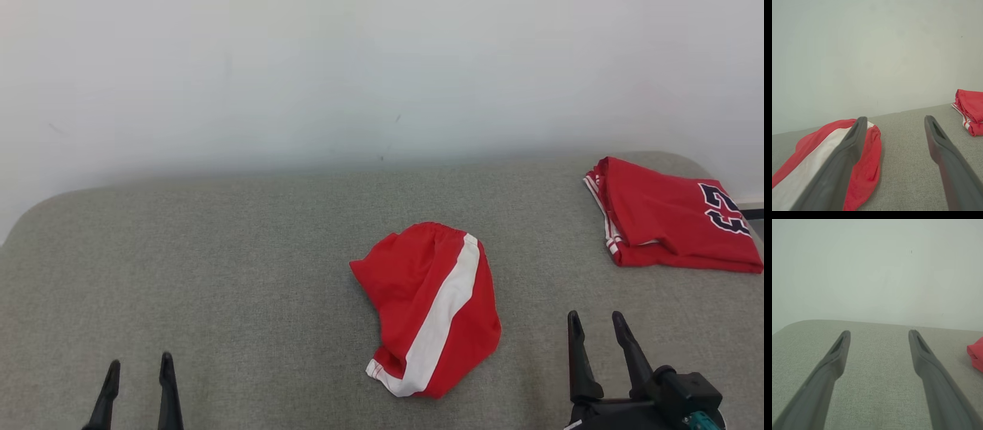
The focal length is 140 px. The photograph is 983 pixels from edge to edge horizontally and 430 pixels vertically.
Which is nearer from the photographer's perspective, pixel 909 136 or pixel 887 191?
pixel 887 191

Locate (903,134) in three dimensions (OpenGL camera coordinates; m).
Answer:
(0.063, -0.069, -0.330)

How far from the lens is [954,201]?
5.3 cm

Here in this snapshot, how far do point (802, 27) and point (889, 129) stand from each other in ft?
1.774

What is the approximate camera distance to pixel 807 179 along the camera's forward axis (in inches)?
7.73

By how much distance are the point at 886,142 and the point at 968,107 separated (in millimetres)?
211

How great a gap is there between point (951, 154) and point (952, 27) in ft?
1.966

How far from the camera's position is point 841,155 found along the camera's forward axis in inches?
3.02

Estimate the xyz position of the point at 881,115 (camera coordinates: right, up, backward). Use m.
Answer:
(0.014, -0.035, -0.488)

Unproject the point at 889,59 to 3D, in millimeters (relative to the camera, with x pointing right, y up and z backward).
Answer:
(50, 185, -590)

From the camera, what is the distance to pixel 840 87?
0.663m

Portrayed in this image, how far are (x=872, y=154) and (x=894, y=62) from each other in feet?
1.430

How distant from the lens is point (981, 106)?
0.286 meters

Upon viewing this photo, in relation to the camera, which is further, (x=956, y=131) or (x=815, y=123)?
(x=815, y=123)

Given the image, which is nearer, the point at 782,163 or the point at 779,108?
the point at 782,163

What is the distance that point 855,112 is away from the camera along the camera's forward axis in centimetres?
69.0

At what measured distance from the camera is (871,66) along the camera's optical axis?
2.007ft

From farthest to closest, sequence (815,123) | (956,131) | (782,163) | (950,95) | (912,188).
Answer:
(815,123) → (950,95) → (782,163) → (956,131) → (912,188)

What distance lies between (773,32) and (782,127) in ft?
1.410

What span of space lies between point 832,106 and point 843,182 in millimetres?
656

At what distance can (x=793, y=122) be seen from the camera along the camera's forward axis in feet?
2.501

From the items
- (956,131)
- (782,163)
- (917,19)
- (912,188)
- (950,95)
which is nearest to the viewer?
(912,188)

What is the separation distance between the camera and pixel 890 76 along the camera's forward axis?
23.98 inches
